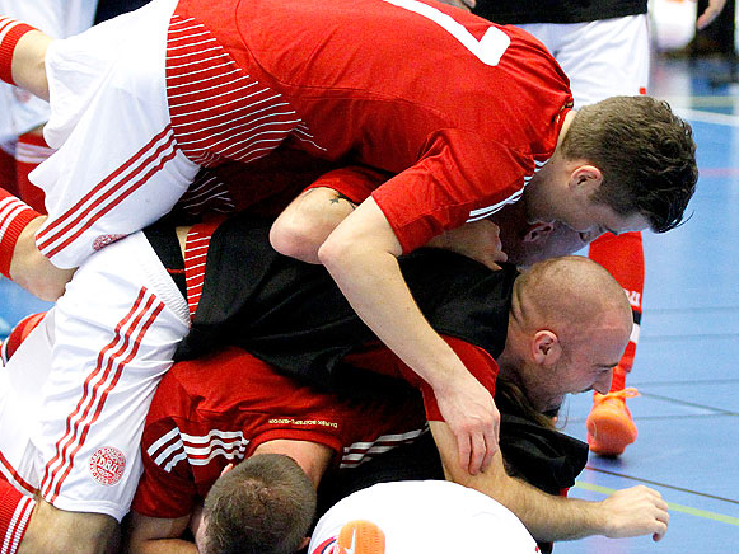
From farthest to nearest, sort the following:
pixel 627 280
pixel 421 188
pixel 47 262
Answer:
pixel 627 280 → pixel 47 262 → pixel 421 188

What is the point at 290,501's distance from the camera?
227 inches

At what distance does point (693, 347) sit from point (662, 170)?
4.29 metres

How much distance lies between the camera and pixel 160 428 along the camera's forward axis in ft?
21.0

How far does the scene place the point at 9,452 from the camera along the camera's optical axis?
6.60 meters

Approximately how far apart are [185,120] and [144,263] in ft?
0.90

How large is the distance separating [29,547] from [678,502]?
1.85m

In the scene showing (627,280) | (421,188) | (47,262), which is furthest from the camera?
(627,280)

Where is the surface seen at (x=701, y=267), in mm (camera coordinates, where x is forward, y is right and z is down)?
(12802, 1154, -33)

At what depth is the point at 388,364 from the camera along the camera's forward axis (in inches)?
250

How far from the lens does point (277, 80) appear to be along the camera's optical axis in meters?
6.43

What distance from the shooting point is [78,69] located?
7.11 meters

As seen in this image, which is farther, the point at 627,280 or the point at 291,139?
the point at 627,280

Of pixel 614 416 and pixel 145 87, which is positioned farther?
pixel 614 416

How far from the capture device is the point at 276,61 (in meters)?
6.45

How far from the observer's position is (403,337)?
19.3 feet

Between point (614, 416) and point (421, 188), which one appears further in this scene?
point (614, 416)

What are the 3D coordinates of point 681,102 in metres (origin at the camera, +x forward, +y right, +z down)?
(21.19, 1.79, -1.01)

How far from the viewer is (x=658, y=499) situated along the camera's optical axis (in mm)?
6122

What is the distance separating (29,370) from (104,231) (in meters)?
0.29

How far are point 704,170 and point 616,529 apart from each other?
10812 mm

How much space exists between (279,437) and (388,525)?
44 centimetres

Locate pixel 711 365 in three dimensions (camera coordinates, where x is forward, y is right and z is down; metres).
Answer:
(10.11, 0.94, 0.24)
